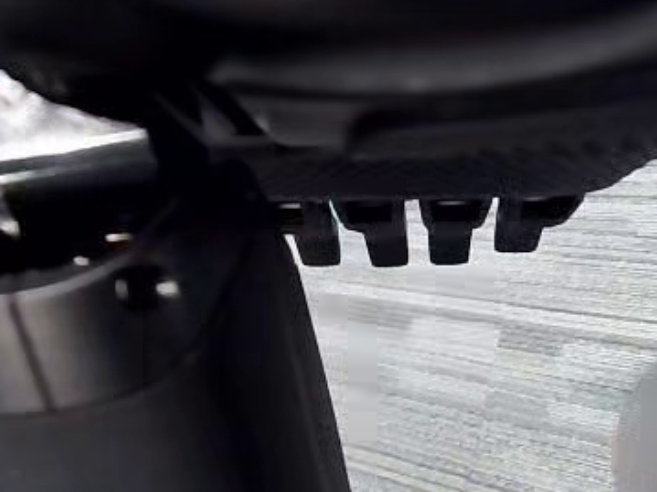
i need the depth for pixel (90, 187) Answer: 5.7cm
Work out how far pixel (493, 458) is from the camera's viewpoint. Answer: 54.4cm
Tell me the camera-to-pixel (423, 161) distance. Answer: 6.1cm
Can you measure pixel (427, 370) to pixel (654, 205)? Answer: 29.7cm
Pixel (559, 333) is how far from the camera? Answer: 55.2cm
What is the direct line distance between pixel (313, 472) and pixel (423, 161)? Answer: 3.7cm
